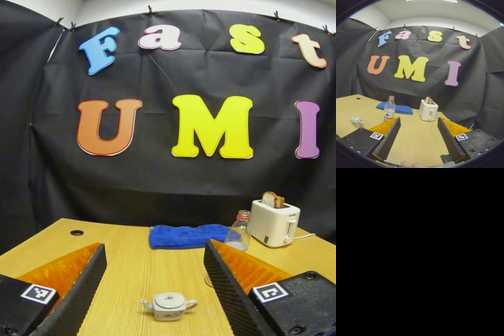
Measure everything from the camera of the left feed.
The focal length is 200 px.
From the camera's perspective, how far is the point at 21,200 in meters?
0.716

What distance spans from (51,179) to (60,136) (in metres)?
0.233

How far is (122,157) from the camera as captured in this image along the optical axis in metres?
0.784

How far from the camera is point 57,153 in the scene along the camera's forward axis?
77.6cm

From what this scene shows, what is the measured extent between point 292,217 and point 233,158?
1.138 ft

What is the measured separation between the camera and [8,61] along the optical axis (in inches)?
22.65

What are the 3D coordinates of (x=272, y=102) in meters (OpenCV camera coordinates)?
(0.456, -0.320, 0.725)

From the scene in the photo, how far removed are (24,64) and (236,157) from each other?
1.146 metres

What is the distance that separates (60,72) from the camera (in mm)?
816

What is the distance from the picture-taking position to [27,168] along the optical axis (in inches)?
29.68

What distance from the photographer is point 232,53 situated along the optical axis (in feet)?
2.486

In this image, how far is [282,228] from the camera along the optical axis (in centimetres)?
54.0

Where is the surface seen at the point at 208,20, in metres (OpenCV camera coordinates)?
(0.245, -0.929, 0.788)

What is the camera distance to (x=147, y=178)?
77.2 cm

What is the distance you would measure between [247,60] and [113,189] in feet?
2.965

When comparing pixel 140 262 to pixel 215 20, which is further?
pixel 215 20

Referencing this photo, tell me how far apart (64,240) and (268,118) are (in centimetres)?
94.5

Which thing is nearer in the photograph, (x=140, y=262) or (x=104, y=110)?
(x=140, y=262)

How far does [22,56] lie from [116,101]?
24.74 inches

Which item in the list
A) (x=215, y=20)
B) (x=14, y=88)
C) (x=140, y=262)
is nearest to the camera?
(x=140, y=262)

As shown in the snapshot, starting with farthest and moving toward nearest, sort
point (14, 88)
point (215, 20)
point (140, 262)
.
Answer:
point (215, 20), point (14, 88), point (140, 262)

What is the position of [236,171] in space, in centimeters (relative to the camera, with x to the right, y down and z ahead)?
(27.1, 1.5, 74.7)
